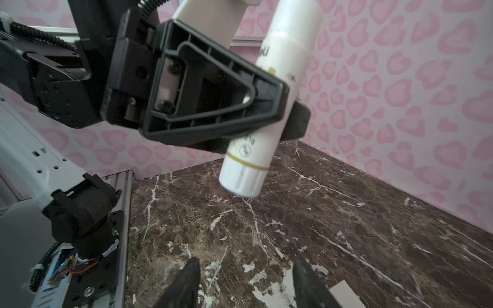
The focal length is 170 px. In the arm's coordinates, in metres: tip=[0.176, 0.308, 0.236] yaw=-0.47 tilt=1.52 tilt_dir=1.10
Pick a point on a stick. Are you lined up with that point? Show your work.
Stick: pixel (252, 153)
Spot straight below the gripper: below the image
Error right in the image ≈ 0.006 m
Error up in the image ≈ 0.014 m
Image right, in the arm's axes = (cos(yaw), sin(yaw)) = (cos(-0.47), sin(-0.47)) = (0.892, -0.453)
Image up, in the arm's axes = (-sin(yaw), cos(yaw)) = (0.453, 0.892)
Move = error right × image right + error up × image up = 0.006 × (0.892, -0.453) + 0.014 × (0.453, 0.892) = (0.012, 0.010) m
New position = tip + move = (0.176, 0.308) + (0.012, 0.010) = (0.188, 0.318) m
Length of the move = √(0.012² + 0.010²) = 0.016 m
Lined up (within 0.02 m)? 0.016 < 0.02, so yes
